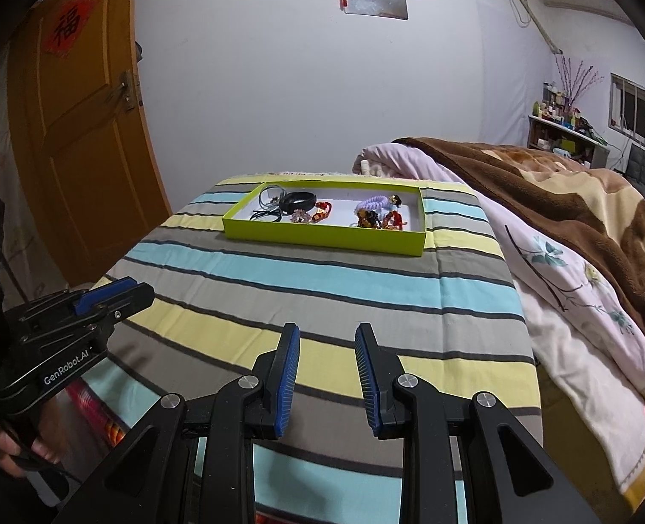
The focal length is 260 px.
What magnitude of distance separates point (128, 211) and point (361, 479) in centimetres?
132.6

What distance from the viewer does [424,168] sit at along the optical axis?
61.2 cm

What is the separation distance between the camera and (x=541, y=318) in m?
0.325

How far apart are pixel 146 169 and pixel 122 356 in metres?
0.998

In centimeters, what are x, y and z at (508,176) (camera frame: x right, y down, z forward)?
(49.9, -23.4, 54.6)

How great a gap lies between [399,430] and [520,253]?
18.48 inches

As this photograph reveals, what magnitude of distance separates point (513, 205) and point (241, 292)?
0.627 m

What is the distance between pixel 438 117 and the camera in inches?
54.07

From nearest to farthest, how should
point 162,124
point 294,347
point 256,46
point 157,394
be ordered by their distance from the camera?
1. point 294,347
2. point 157,394
3. point 256,46
4. point 162,124

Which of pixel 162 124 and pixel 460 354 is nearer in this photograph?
pixel 460 354

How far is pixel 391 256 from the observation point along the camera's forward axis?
30.7cm

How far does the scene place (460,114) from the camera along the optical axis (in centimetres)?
137.9

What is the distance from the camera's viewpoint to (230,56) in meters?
0.942

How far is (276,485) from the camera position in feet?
0.400

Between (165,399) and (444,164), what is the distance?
29.62 inches

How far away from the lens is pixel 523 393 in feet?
0.481

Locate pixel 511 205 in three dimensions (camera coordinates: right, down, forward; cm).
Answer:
(46.1, -14.0, 50.6)

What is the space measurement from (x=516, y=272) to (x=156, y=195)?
4.185 ft

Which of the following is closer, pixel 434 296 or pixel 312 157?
pixel 434 296

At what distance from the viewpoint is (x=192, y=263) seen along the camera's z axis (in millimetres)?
331

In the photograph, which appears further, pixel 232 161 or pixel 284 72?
pixel 232 161

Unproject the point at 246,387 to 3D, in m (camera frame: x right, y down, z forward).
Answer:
(-0.025, 0.040, 0.075)

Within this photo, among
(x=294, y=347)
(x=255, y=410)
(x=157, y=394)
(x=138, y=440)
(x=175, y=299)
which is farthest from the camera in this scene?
(x=175, y=299)
